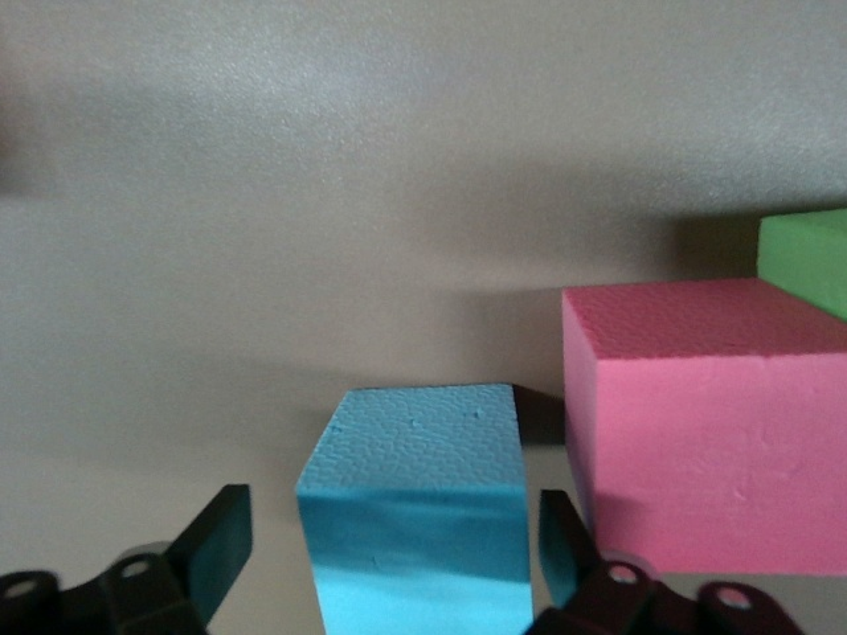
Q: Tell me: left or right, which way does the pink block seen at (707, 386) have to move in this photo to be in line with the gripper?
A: left
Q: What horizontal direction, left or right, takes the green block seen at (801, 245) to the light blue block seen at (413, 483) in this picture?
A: left
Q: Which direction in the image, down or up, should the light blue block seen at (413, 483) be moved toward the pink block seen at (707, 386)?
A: up
